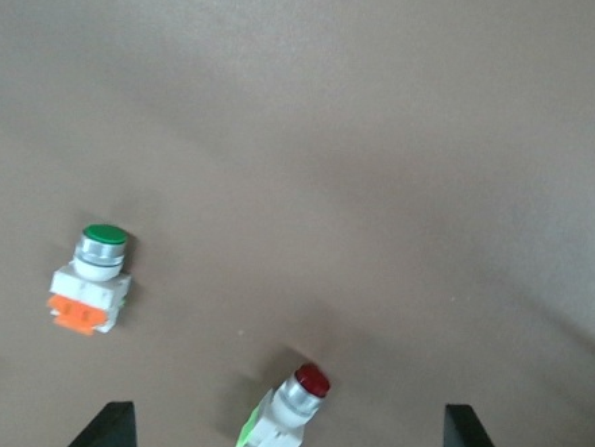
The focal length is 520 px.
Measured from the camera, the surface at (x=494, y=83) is 12 in away.
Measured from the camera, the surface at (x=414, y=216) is 13 in away.
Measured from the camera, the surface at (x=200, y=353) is 14 in away.
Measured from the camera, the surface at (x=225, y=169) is 13 in away.
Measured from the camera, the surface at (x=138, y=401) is 15 in away.
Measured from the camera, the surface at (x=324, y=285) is 13 in away.
